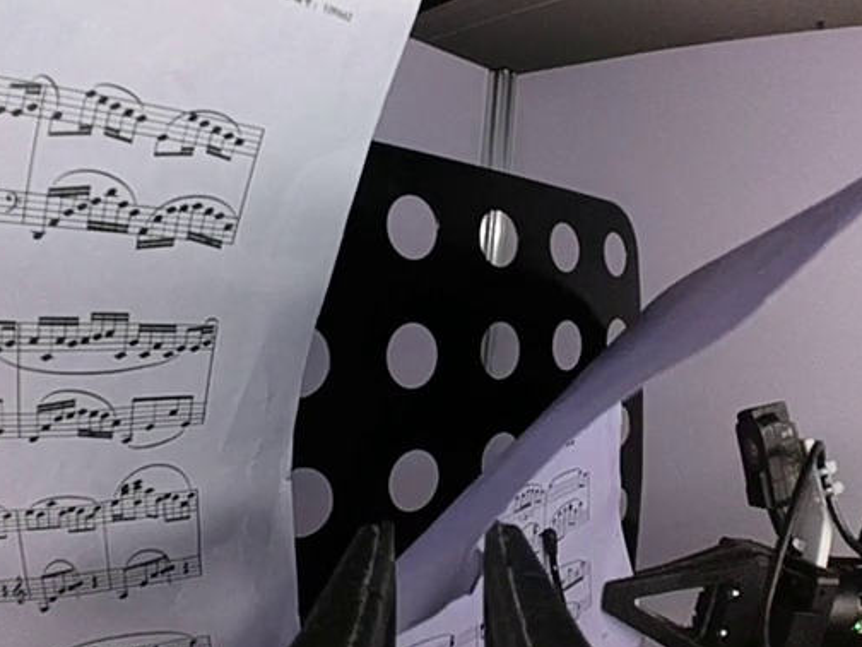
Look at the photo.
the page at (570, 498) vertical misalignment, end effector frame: Down 10.4 cm.
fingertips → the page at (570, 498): 15.3 cm.
